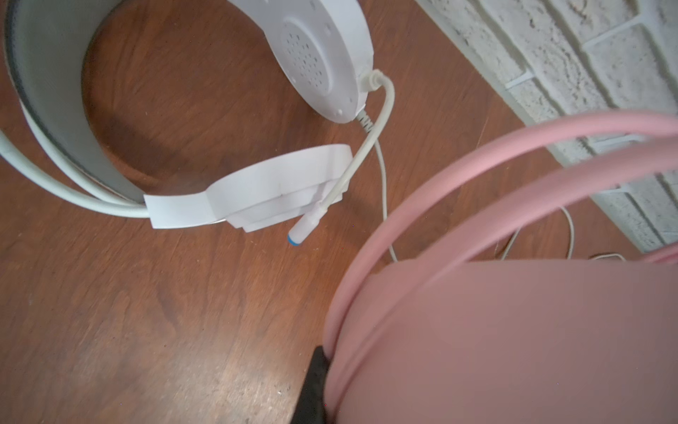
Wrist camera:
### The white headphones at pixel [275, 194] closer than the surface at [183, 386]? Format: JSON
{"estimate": true}

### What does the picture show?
A white headset lies on a brown wooden surface beside a white brick-patterned wall, with a large pink object close to the camera.

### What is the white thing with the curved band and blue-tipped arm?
a headset with a microphone

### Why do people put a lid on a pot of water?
so it boils faster

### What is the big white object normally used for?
listening to audio

